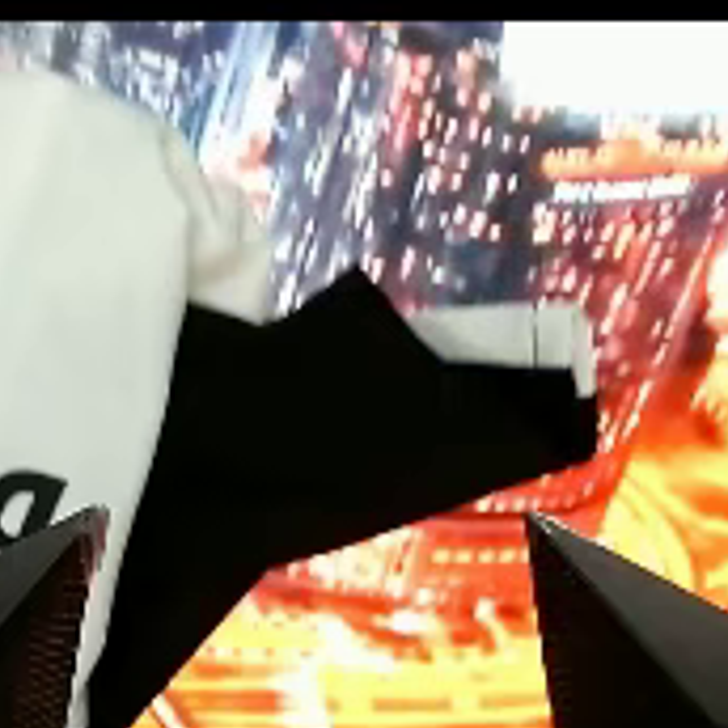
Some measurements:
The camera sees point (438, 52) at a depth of 39 cm.
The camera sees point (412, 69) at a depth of 39 cm.
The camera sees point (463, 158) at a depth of 38 cm.
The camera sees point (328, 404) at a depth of 37 cm.
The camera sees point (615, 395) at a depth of 36 cm.
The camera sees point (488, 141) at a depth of 38 cm.
